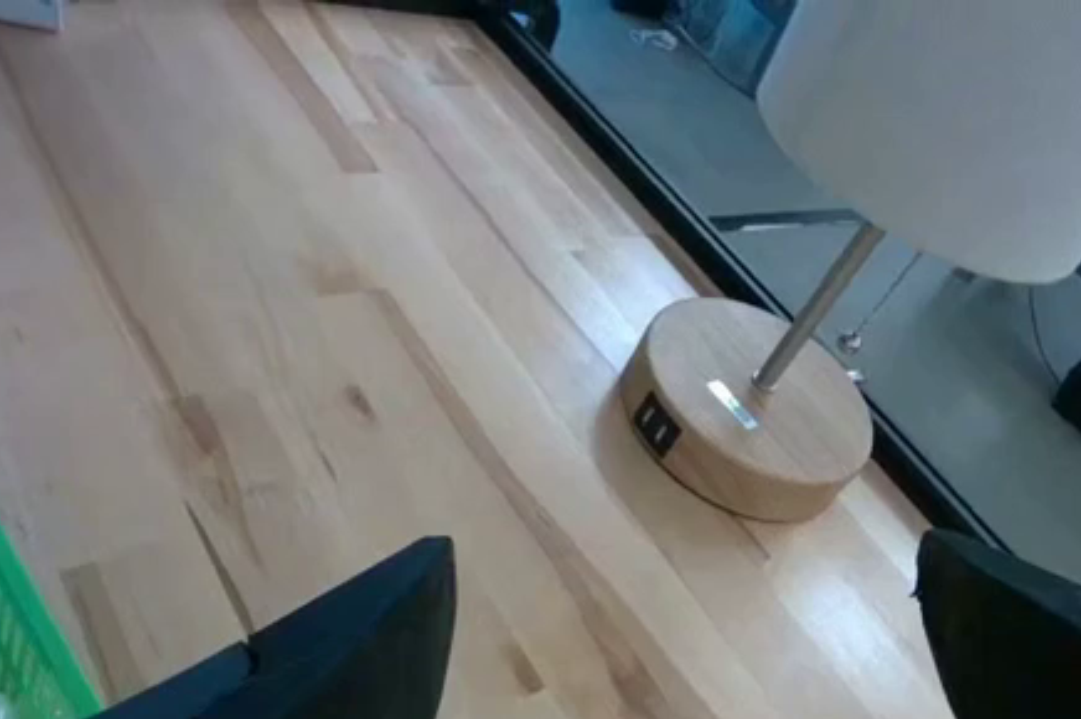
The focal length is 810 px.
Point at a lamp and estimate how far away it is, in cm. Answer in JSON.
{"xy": [990, 115], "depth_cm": 26.6}
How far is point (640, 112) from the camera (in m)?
2.810
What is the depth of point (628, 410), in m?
0.428
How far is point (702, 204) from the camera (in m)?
2.555
